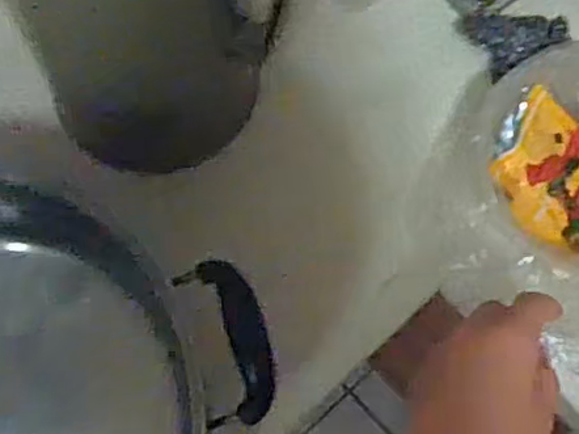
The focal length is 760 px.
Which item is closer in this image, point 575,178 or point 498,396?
point 498,396

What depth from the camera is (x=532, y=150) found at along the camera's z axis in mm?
564

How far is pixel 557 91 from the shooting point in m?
0.560

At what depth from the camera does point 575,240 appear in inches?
22.14

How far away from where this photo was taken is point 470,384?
0.387 metres

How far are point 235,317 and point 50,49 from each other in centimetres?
22.2

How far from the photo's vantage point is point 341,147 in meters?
0.643

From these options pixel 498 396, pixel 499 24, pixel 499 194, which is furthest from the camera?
pixel 499 24

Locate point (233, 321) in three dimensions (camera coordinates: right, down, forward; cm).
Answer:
(-2.9, 5.4, 39.4)

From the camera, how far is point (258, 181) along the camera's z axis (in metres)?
0.622

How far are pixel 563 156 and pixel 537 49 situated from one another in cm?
8.3

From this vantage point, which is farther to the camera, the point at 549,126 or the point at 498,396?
the point at 549,126

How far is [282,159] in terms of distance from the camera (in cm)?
62.8

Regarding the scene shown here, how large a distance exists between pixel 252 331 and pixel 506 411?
133 millimetres

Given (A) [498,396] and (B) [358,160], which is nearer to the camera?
(A) [498,396]

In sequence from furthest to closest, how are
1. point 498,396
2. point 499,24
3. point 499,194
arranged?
1. point 499,24
2. point 499,194
3. point 498,396

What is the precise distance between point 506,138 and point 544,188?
46 millimetres

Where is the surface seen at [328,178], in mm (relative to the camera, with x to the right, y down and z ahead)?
(32, -32, 642)

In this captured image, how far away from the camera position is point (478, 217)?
507 mm

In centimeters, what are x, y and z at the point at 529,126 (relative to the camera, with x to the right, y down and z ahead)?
(17.8, -6.7, 56.5)

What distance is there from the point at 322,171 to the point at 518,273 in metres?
0.199

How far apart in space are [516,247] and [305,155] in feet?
0.650

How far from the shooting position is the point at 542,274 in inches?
19.72
